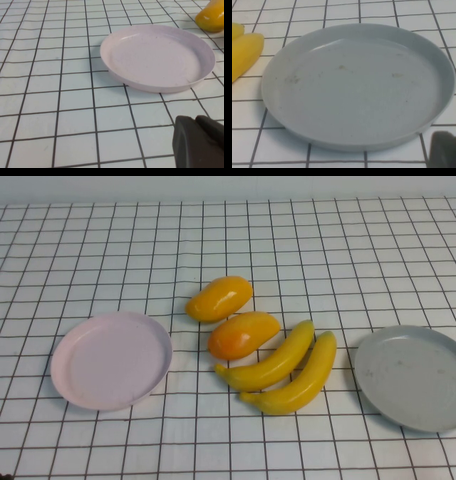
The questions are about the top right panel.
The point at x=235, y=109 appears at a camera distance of 0.34 meters.
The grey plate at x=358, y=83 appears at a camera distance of 0.36 meters.
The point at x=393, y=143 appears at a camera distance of 0.28 meters.
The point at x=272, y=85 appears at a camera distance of 0.35 meters.
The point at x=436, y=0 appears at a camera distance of 0.49 meters.
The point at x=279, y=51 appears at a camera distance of 0.38 meters.
